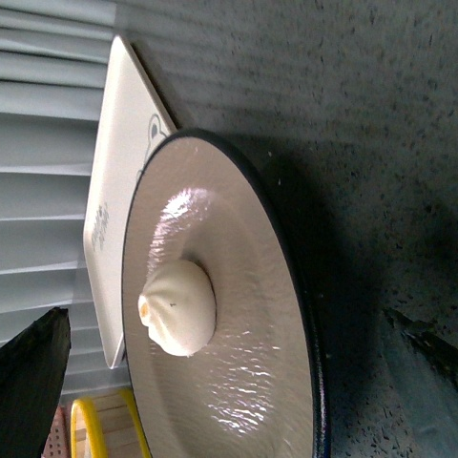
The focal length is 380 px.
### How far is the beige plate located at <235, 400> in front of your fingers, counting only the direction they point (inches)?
2.6in from the fingertips.

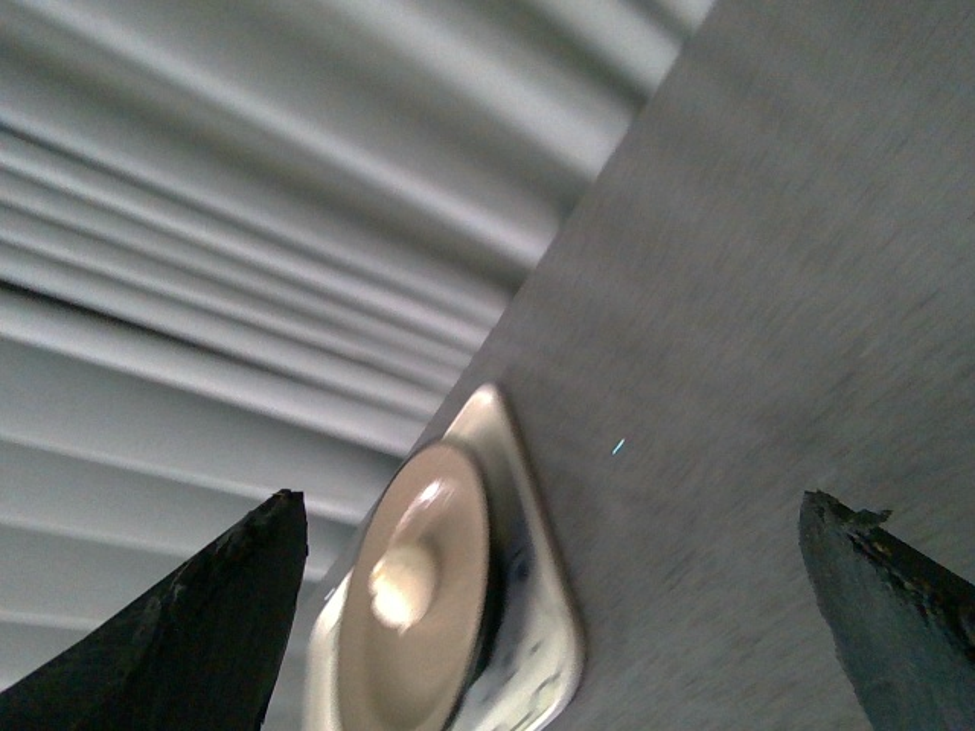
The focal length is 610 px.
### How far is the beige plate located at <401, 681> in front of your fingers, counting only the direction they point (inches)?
7.3in from the fingertips.

